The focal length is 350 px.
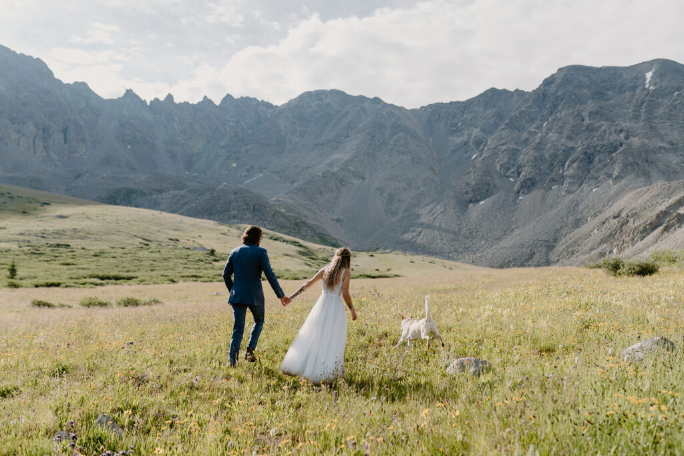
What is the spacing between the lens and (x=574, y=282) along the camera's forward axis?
1847 centimetres

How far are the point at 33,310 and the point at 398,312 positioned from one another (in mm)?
22082

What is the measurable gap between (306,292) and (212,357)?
2209 cm

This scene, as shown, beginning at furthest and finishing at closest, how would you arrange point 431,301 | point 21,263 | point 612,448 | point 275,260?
point 275,260
point 21,263
point 431,301
point 612,448

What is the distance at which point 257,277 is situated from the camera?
26.4ft

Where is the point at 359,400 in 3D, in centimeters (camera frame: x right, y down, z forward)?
(26, 263, 533)

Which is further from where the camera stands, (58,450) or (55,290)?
(55,290)

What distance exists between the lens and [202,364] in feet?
24.8

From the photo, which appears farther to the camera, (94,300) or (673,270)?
(94,300)

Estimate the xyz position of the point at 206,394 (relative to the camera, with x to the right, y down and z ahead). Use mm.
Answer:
(-2290, 2814, 5887)

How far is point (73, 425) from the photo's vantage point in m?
4.58

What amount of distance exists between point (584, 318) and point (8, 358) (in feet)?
46.6

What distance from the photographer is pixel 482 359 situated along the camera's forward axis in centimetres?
698

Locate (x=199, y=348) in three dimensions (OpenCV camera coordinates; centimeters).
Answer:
(-355, 299, 870)

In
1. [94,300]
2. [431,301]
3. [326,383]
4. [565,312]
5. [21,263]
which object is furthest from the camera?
[21,263]

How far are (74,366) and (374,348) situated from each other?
6.66 m

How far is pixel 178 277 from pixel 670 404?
5288 centimetres

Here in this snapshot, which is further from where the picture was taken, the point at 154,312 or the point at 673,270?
the point at 673,270

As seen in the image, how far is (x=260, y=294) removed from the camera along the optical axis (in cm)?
799

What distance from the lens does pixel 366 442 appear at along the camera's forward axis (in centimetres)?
386

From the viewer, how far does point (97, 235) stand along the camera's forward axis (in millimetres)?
77375

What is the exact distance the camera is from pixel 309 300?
2108cm

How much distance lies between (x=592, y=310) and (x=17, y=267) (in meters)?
58.4
